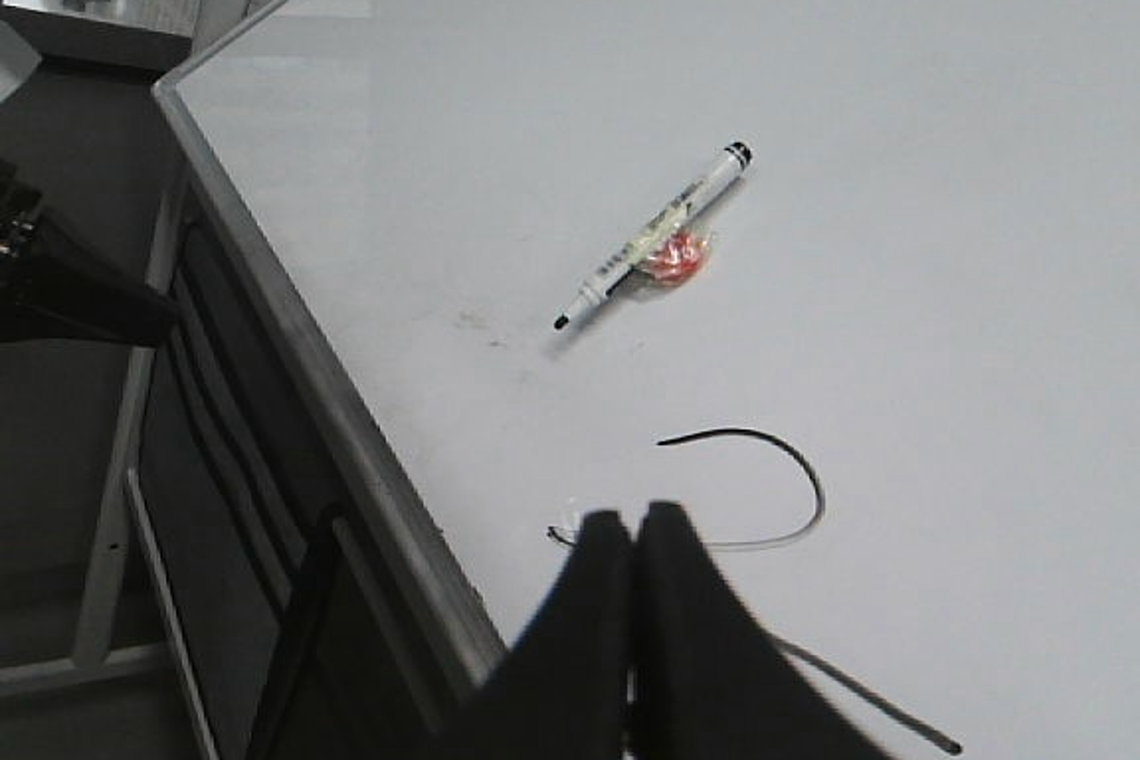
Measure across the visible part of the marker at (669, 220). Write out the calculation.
Physical size ≈ 13.6 cm
Edge pixels: (555, 327), (748, 148)
Size in the image = √((748 − 555)² + (327 − 148)²) = 263 px
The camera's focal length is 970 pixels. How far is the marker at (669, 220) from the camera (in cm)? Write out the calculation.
Depth = focal length × physical size ÷ size in the image = 970 × 13.6 ÷ 263 = 50.2 cm
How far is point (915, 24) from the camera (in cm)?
51.1
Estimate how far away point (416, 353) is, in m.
0.527
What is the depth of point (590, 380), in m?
0.471
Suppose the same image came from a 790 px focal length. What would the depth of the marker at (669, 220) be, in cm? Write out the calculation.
Depth = focal length × physical size ÷ size in the image = 790 × 13.6 ÷ 263 = 40.9 cm
